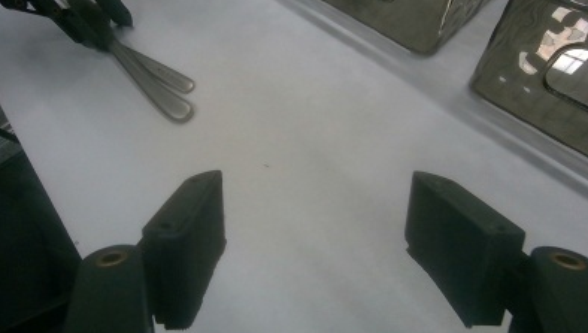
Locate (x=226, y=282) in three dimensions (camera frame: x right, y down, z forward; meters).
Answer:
(-0.040, 0.068, 0.187)

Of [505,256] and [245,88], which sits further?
[245,88]

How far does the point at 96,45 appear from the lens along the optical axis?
280 mm

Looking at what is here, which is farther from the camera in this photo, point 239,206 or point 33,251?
point 33,251

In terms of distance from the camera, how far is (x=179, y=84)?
0.257 metres

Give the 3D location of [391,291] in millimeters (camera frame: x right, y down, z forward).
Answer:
(52, 67, 174)

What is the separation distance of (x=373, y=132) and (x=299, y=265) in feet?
0.323

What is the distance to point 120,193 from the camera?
222 mm

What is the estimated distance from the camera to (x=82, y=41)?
10.84 inches

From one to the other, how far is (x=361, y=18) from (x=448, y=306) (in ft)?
0.680

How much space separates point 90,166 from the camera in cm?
23.5

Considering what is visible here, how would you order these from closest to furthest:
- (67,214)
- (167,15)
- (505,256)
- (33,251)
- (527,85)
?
(505,256)
(527,85)
(67,214)
(33,251)
(167,15)

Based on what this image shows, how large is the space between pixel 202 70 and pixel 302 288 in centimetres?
18.4

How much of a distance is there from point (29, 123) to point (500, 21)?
34.4 centimetres

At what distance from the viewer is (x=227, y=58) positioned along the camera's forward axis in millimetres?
263

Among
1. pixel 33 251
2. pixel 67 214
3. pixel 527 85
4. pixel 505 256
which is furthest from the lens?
pixel 33 251

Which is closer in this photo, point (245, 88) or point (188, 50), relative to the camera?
point (245, 88)

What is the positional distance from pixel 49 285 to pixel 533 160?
33.5 cm

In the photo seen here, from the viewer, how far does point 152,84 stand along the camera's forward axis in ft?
0.853

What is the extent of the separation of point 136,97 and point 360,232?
20.3 cm

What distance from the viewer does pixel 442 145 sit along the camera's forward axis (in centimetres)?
20.6

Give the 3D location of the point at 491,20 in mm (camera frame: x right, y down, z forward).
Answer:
(146, -108, 242)

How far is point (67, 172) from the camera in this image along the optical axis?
0.774 feet
